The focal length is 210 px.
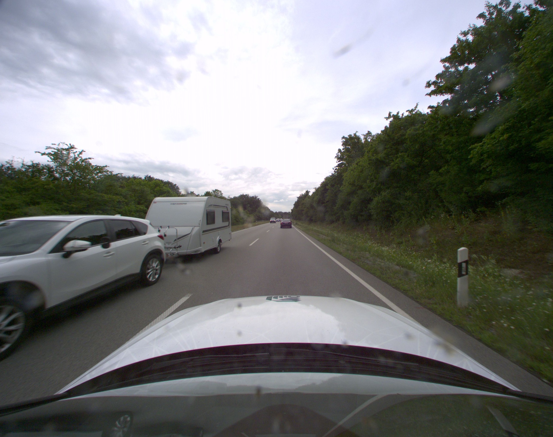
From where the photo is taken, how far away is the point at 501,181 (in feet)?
23.7

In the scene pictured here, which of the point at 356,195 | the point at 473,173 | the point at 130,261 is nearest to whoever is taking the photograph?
the point at 130,261

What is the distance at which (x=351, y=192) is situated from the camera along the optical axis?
21965 mm

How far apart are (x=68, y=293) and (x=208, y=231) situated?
574cm

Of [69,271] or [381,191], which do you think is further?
[381,191]

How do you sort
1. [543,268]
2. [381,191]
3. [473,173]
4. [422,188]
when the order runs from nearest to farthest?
1. [543,268]
2. [473,173]
3. [422,188]
4. [381,191]

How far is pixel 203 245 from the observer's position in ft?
28.2

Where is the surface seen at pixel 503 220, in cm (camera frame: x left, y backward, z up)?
(-856, -796, -14)

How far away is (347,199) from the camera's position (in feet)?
70.9

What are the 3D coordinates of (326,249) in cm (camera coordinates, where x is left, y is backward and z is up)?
(-224, -998, -154)

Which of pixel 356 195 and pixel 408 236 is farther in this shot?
pixel 356 195

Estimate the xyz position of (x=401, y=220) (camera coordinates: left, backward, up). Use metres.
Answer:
(-7.30, -12.44, -0.21)

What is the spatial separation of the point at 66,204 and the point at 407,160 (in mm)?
26369

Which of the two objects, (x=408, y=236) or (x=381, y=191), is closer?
(x=408, y=236)

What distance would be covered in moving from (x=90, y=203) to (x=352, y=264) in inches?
954

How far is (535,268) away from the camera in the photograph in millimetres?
5474

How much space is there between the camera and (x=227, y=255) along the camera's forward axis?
884 centimetres

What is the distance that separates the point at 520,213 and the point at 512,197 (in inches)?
69.1

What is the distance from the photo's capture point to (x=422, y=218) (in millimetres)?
12161

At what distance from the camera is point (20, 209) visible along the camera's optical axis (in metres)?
15.6

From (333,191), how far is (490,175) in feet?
72.7

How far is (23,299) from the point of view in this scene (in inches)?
115

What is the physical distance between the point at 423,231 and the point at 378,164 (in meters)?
5.62
